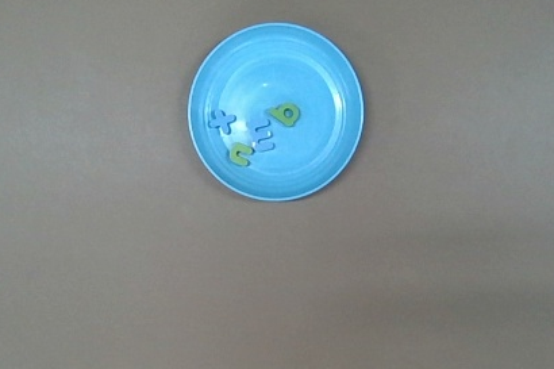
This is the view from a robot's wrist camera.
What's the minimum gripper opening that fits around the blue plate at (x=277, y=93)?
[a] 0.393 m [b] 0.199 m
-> [b]
